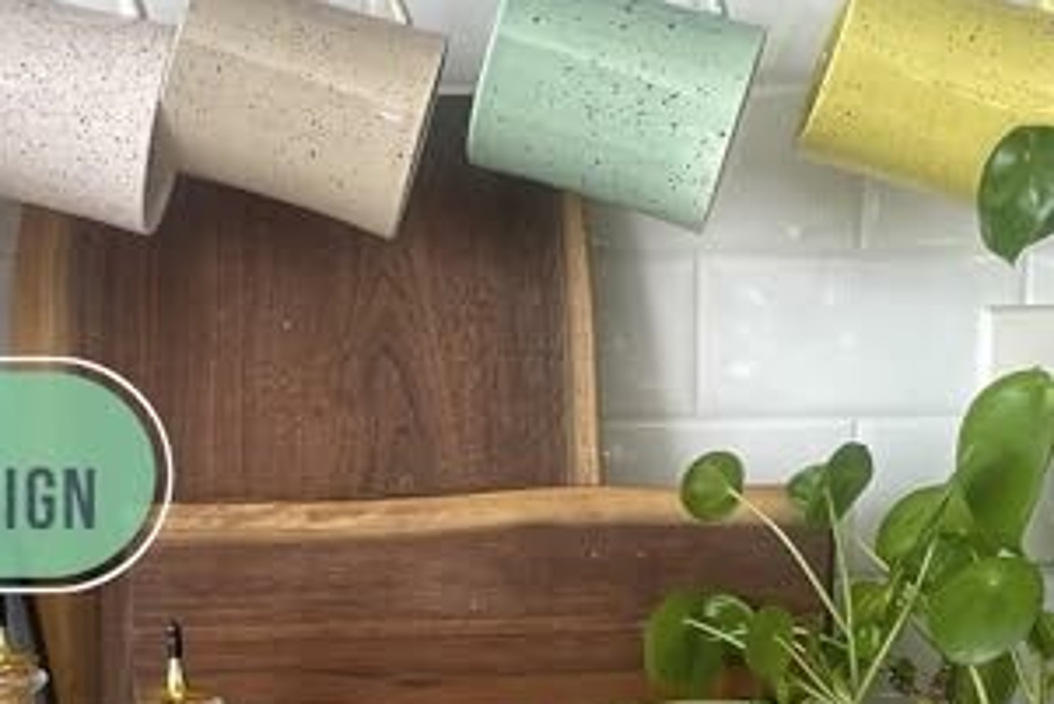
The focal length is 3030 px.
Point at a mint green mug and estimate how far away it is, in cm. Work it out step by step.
Pixel: (614, 82)
Edge pixels: (495, 19), (730, 141)
Size in the image = √((730 − 495)² + (141 − 19)²) = 265 px
Actual size ≈ 9.8 cm
Distance from the camera = focal length × actual size / size in the image = 3030 × 9.8 / 265 = 112.1 cm
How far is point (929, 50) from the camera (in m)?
1.15
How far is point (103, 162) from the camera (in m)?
1.12
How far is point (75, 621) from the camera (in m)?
1.20
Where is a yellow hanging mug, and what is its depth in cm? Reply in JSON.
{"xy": [943, 64], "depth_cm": 114.7}
